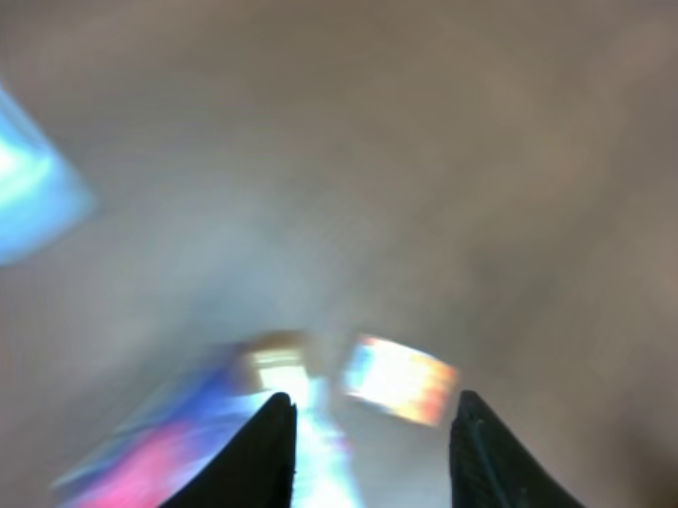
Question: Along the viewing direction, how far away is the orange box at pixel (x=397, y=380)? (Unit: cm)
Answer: 40.3 cm

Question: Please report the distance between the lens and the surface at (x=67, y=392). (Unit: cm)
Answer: 35.3 cm

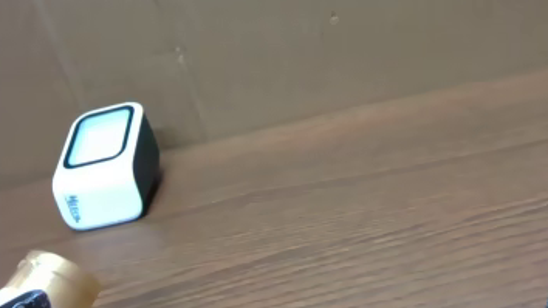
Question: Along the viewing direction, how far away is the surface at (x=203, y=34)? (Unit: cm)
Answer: 60.9 cm

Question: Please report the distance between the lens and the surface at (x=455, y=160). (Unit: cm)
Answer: 46.5 cm

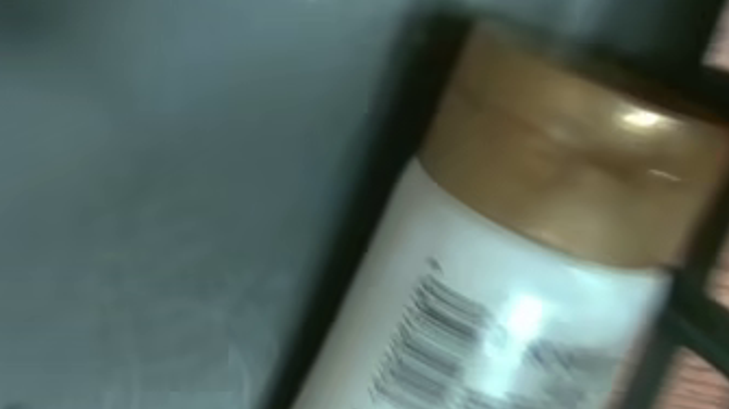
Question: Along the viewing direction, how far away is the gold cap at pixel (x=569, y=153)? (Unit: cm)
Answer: 11.8 cm

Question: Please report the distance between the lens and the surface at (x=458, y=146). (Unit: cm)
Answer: 12.8 cm

